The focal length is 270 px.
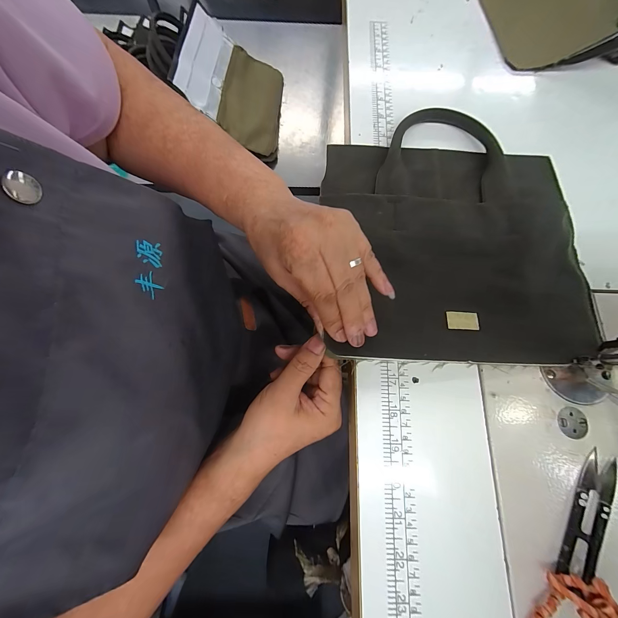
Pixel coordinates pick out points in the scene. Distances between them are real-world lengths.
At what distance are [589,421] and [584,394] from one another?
2.1 cm

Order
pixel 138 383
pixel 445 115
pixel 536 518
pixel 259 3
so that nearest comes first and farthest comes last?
pixel 138 383
pixel 536 518
pixel 445 115
pixel 259 3

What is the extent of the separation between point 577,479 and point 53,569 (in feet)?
1.139

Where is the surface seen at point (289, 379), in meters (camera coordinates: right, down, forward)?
(-0.016, 0.057, 0.220)

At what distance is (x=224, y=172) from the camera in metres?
0.225

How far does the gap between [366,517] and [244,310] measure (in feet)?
0.804

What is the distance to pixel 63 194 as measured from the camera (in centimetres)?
14.4

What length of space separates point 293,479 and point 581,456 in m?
0.290

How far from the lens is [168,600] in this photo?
0.755 meters

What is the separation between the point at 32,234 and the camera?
132 millimetres

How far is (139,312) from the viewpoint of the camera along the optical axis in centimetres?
16.8

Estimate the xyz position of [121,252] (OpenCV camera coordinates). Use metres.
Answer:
(-0.113, -0.034, 0.164)

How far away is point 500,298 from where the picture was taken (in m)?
0.240

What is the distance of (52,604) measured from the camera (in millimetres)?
135

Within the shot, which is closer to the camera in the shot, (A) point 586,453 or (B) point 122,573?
(B) point 122,573

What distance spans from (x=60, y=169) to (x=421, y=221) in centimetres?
26.4

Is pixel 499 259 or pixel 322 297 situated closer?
pixel 322 297

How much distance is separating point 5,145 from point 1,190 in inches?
0.81

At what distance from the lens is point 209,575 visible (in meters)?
0.767

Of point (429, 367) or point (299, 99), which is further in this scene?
point (299, 99)

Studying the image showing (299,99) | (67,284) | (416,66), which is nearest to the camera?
(67,284)

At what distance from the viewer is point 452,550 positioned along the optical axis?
196mm

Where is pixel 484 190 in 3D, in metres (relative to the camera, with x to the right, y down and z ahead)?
(0.176, -0.119, 0.272)
